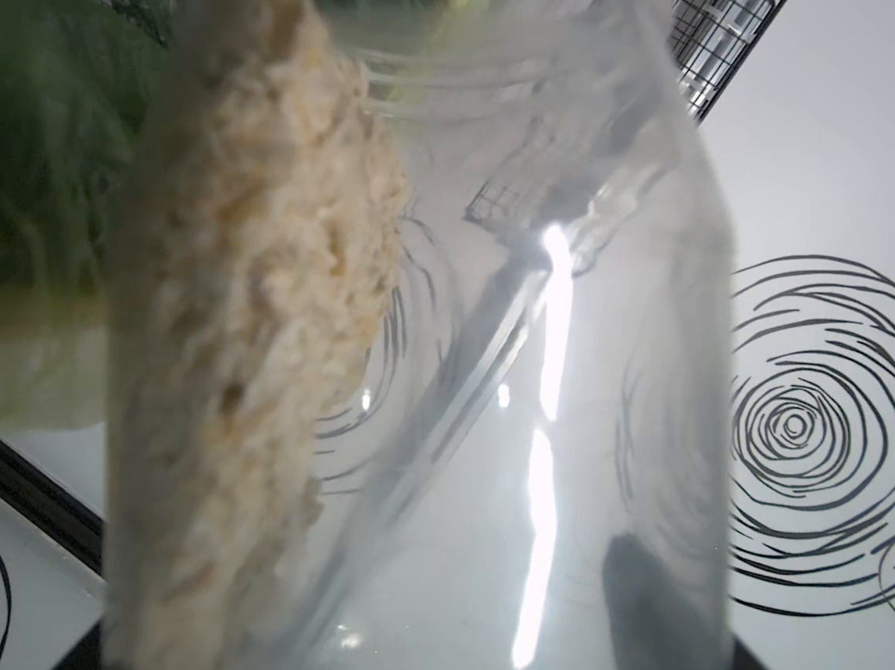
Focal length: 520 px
Report the distance the jar at (x=502, y=580) lies ahead of the fingertips along the gripper's heading.
8 mm.
Tell me if the tool tip is pointed at the jar at (x=502, y=580) with no more than 10 mm of miss.
[A] No [B] Yes
[A]
